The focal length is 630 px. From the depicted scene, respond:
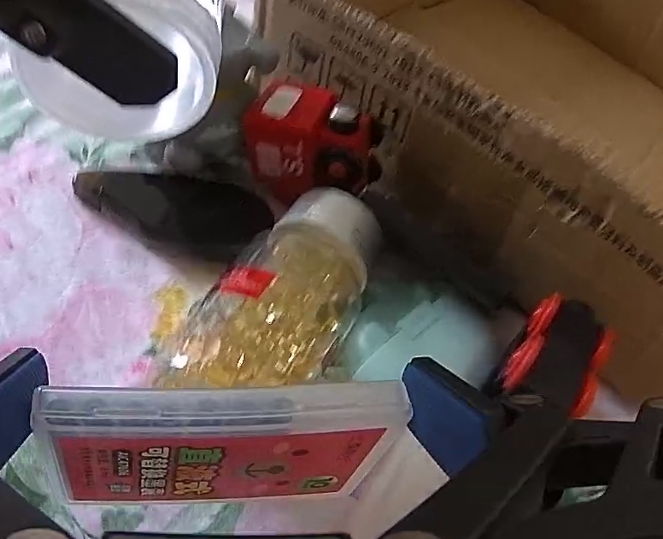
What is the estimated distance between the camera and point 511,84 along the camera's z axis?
1.118 feet

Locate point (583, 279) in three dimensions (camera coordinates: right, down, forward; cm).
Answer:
(9.3, 0.5, 22.2)

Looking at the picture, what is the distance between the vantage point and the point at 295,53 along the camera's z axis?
0.897 ft

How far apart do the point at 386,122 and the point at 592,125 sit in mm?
149

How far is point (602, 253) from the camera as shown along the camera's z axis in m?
0.211

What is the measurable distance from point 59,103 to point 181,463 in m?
0.088

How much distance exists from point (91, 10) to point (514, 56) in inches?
12.02

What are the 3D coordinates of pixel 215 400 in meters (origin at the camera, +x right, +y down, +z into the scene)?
(-0.023, 0.027, 0.125)

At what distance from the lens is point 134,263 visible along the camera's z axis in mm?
241

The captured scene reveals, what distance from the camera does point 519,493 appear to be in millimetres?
73

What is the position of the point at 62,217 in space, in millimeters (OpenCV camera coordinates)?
(-111, -21, 248)

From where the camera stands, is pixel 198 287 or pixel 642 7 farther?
pixel 642 7

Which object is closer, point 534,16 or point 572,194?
point 572,194

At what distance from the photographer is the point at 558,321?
0.204 m

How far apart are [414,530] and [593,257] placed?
6.91 inches

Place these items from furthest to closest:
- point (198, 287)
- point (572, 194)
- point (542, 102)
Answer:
1. point (542, 102)
2. point (198, 287)
3. point (572, 194)

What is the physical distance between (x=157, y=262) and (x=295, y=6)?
0.405 feet

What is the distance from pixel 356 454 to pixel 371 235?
99 mm

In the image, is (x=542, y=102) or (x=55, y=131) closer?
(x=55, y=131)

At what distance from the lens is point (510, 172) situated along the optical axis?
22.4 cm

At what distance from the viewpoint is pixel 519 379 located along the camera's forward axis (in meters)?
0.191

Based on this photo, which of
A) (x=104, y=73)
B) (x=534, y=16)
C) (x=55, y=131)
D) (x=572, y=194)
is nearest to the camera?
(x=104, y=73)

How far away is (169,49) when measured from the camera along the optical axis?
0.134 metres
